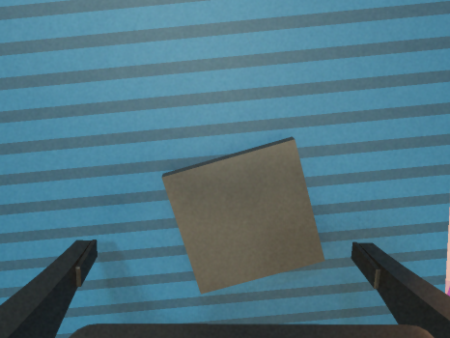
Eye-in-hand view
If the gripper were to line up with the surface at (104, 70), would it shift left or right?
left
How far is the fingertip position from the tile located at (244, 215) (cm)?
1.6
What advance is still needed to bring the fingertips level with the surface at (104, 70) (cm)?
1.3
